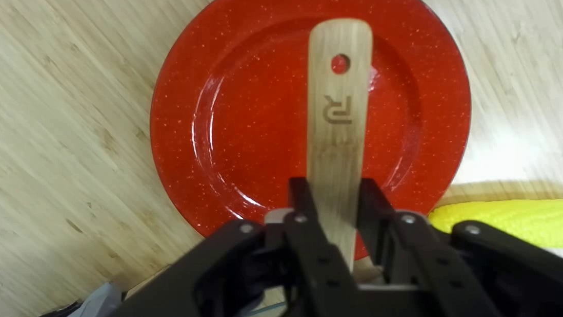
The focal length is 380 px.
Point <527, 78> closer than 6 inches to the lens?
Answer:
No
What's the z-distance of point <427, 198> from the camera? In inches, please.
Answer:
~13.4 inches
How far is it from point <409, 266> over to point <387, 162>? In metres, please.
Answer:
~0.244 metres
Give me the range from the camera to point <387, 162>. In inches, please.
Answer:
~13.5 inches
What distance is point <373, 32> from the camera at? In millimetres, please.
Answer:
~285 millimetres
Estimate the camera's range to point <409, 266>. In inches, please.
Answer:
~4.3 inches
